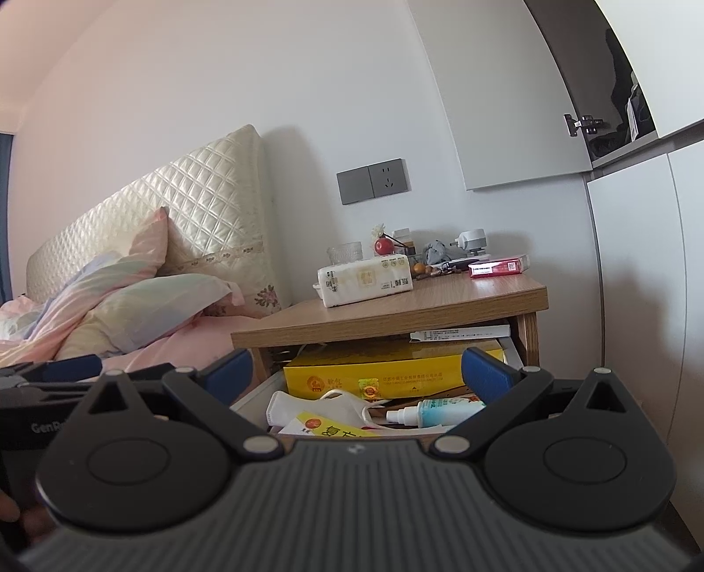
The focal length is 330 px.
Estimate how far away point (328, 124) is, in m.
0.812
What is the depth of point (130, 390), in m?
0.063
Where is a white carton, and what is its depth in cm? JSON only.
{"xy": [377, 276], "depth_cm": 47.4}
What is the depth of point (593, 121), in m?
0.603
